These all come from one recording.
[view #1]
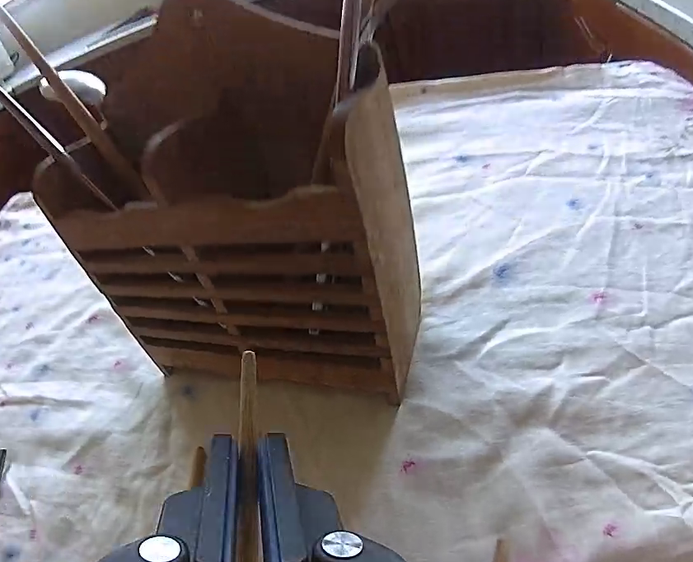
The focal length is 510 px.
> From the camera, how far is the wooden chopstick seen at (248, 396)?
13.8 centimeters.
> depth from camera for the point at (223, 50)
19.4 centimeters.
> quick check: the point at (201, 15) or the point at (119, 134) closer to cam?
The point at (201, 15).
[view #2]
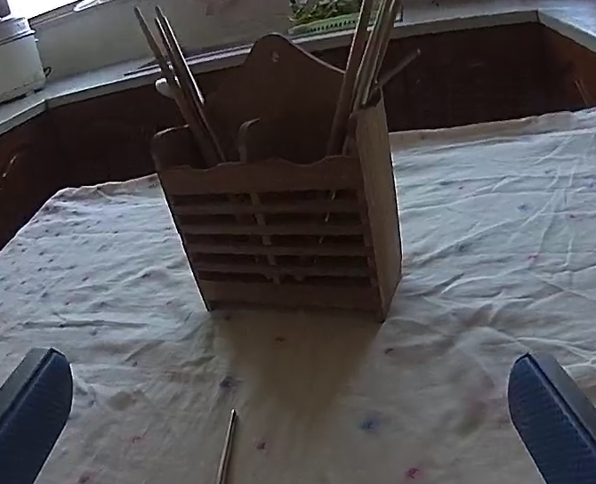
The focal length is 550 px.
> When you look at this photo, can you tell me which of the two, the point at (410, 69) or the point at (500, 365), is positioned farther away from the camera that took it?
The point at (410, 69).
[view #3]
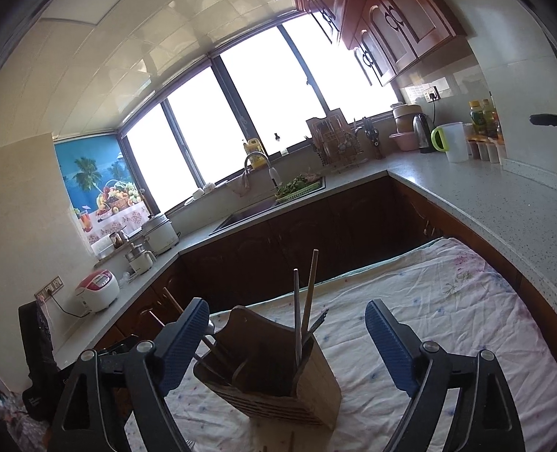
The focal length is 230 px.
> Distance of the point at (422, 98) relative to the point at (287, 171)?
117.1 centimeters.
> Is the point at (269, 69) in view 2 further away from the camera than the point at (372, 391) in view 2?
Yes.
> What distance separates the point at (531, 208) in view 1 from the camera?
31.2 centimeters.
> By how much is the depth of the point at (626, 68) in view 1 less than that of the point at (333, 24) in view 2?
95.0 centimeters.
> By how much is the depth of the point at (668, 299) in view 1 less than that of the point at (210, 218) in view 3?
172.5 centimeters.
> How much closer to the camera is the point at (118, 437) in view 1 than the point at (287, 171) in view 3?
141.9 centimeters.
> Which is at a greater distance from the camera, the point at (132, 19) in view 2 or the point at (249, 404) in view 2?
The point at (132, 19) in view 2.
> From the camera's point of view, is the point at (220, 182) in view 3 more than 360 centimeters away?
No.
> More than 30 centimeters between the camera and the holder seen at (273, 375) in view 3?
No.
